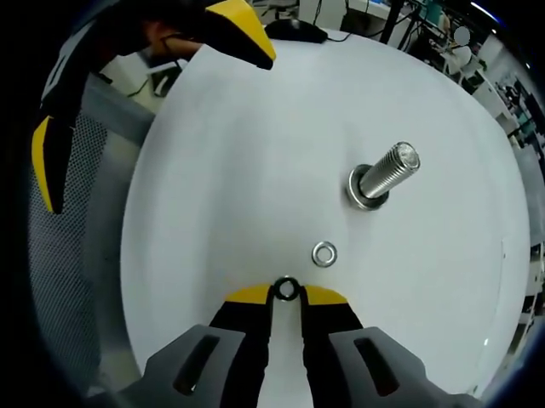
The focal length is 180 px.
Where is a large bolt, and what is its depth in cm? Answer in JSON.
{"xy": [370, 182], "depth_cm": 10.9}
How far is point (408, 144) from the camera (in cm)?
7.6
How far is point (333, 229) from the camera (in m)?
0.133
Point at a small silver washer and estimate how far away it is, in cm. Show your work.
Position in the image: (322, 246)
Edges: (324, 241), (324, 267)
Span in the image = 267 − 241 = 26 px
Physical span ≈ 1.9 cm
Distance from the camera = focal length × physical span / span in the image = 180 × 1.9 / 26 = 13.2 cm
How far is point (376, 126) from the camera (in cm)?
15.7
